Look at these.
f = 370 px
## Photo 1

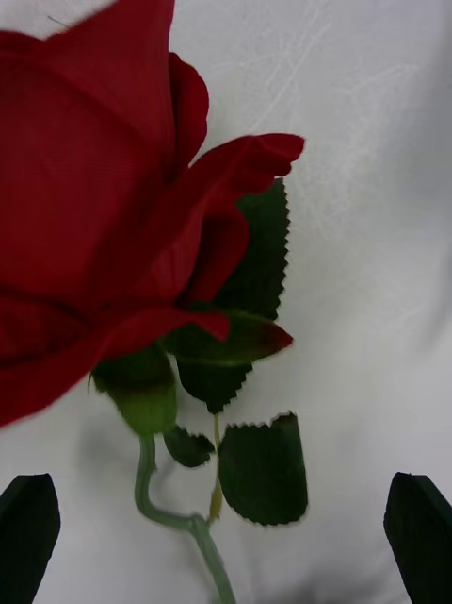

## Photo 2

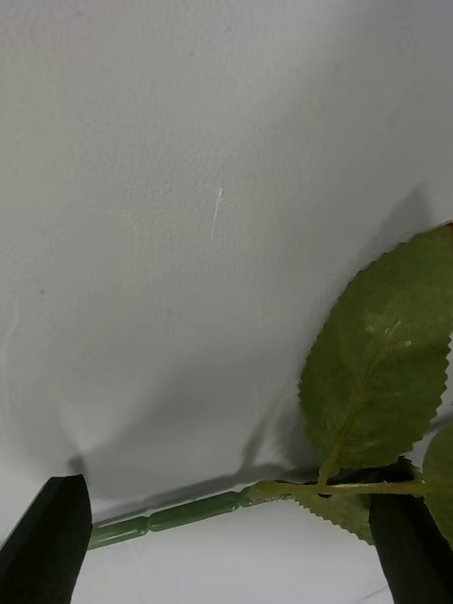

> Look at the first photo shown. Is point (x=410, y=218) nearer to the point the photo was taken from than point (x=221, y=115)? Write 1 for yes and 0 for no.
0
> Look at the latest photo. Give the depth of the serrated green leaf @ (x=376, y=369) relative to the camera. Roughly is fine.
3 inches
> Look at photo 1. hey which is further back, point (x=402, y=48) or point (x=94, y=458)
point (x=94, y=458)
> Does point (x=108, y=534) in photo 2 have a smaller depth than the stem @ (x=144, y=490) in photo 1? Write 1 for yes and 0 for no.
1
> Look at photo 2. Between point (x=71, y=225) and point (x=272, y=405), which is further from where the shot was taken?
point (x=272, y=405)
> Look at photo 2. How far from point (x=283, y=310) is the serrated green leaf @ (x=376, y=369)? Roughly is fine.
1 inch
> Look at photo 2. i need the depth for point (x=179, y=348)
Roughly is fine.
3 inches
